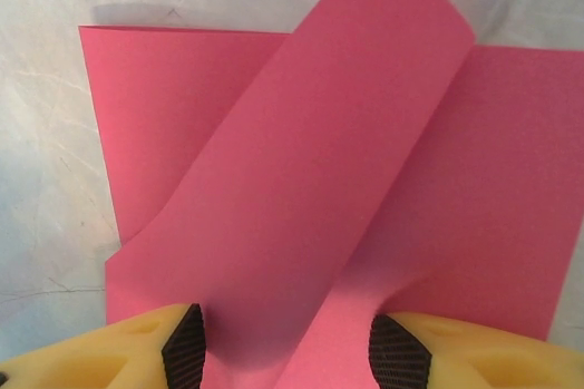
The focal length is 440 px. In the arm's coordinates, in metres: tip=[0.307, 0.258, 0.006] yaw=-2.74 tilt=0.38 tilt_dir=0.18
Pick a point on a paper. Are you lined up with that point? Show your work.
Paper: pixel (328, 158)
Spot straight below the gripper: (295, 325)
Error right in the picture ≈ 0.007 m
Error up in the picture ≈ 0.038 m
Picture right, in the arm's axes = (cos(yaw), sin(yaw)) = (cos(-2.74), sin(-2.74)) = (-0.920, -0.391)
Picture up, in the arm's axes = (-sin(yaw), cos(yaw)) = (0.391, -0.920)
Move = error right * picture right + error up * picture up = 0.007 * (-0.920, -0.391) + 0.038 * (0.391, -0.920) = (0.008, -0.038) m
New position = tip + move = (0.307, 0.258) + (0.008, -0.038) = (0.315, 0.220) m
Distance to move = sqrt(0.008^2 + (-0.038)^2) = 0.039 m
Lined up (within 0.02 m)? 0.039 >= 0.02, so no
